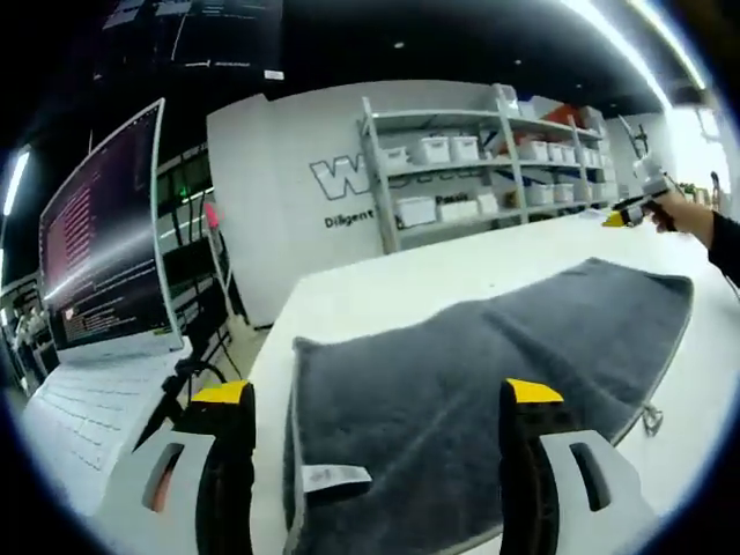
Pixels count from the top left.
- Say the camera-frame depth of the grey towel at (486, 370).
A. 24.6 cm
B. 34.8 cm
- A.
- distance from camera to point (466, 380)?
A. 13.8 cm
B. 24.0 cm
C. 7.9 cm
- B.
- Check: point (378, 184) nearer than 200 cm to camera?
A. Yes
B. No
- B.
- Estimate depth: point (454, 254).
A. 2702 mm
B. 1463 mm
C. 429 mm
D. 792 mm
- D.
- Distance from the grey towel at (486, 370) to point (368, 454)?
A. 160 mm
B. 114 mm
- A.
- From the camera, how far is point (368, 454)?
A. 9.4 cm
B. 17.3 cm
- B.
